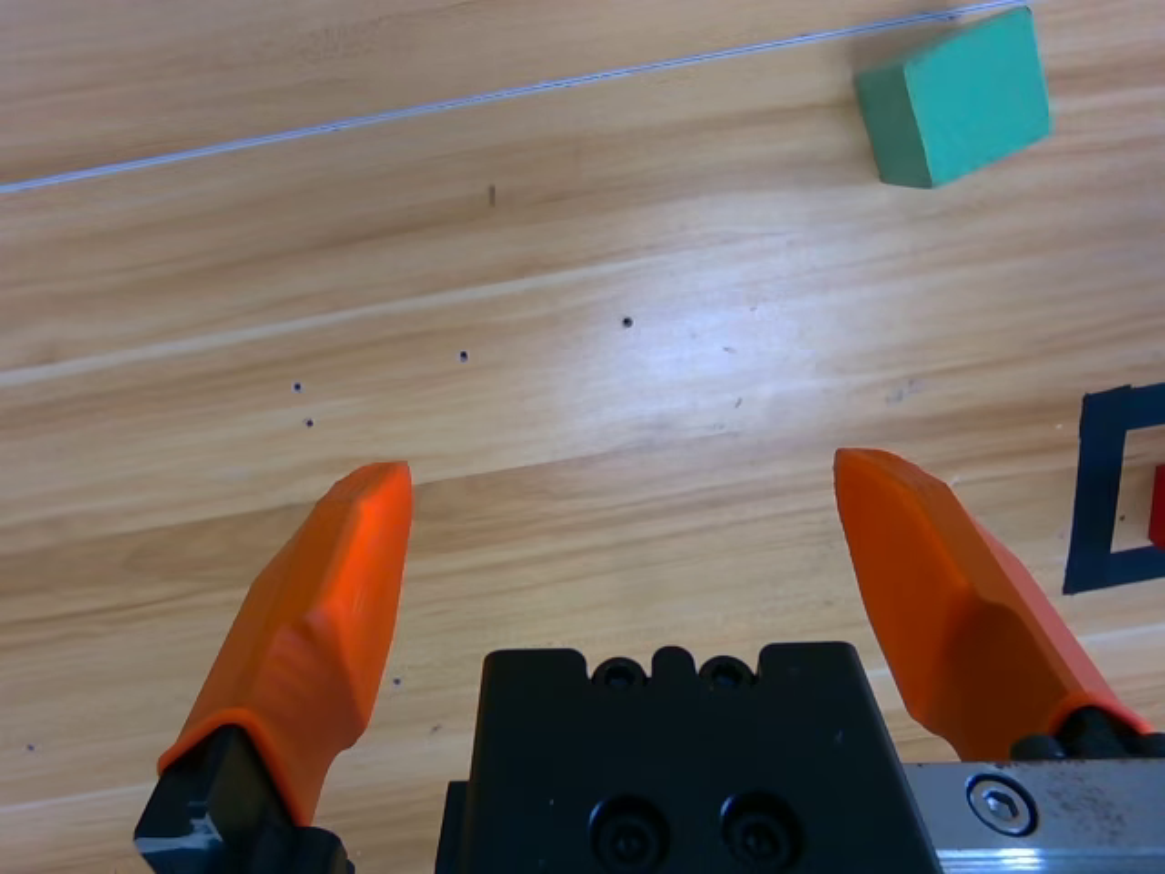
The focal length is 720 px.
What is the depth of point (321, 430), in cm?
30.0
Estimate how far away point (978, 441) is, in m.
0.311
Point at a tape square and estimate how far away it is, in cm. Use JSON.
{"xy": [1102, 494], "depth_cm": 32.2}
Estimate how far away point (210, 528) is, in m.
0.315
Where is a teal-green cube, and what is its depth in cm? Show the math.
Location: (956, 122)
Endpoints: (934, 44), (986, 164)
Span in pixels = √((986 − 934)² + (164 − 44)²) = 131 px
Actual span ≈ 4.1 cm
Depth = focal length × actual span ÷ span in pixels = 720 × 4.1 ÷ 131 = 22.5 cm
